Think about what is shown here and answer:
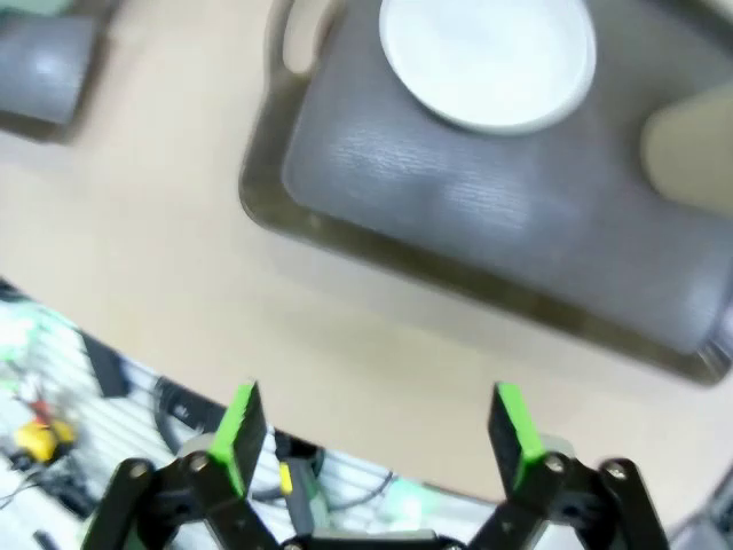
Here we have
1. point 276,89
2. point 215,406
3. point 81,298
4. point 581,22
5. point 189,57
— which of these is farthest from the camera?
point 215,406

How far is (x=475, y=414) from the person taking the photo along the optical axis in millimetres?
289

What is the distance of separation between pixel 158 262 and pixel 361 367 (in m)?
0.175

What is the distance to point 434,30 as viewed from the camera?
7.74 inches

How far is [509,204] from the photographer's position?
0.249 metres

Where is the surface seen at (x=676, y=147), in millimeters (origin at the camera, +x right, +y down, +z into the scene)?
(173, -78, 181)

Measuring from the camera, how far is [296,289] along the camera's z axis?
28.4cm

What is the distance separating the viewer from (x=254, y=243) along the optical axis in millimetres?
281

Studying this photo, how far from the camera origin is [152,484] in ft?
0.276

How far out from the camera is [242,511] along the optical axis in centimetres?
7.7

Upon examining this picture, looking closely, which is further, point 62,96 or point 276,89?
point 62,96

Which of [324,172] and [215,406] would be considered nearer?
[324,172]

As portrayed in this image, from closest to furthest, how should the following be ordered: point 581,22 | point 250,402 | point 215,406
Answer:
point 250,402
point 581,22
point 215,406

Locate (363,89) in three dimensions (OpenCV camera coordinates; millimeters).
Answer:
(-5, -125, 245)

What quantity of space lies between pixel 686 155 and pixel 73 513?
970 mm

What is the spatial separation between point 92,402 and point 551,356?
62.2 cm

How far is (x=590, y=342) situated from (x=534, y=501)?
19.1 centimetres

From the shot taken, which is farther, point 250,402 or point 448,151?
point 448,151

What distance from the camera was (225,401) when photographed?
12.34 inches

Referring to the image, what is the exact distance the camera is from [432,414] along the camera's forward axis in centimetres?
29.3

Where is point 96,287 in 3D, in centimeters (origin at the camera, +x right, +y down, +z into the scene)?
(-23.9, 0.1, 30.7)

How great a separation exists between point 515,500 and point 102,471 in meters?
0.737

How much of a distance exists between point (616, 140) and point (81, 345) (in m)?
0.653
